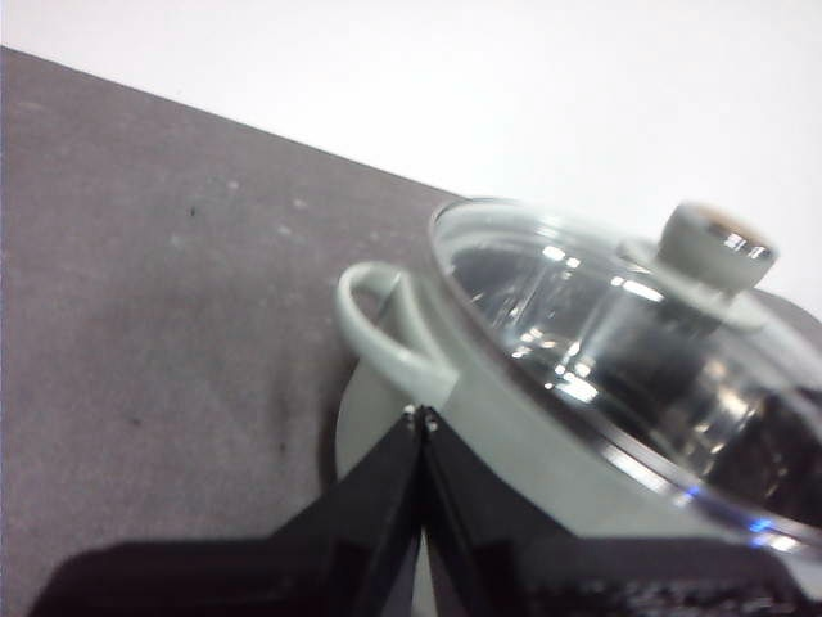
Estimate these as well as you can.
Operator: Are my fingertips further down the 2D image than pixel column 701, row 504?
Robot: no
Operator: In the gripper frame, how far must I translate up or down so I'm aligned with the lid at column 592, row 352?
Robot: 7.7 cm down
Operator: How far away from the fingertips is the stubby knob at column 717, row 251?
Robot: 17.0 cm
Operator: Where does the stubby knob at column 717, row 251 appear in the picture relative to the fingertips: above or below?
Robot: above
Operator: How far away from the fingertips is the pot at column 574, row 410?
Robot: 6.5 cm
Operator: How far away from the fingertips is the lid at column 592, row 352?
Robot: 24.4 cm
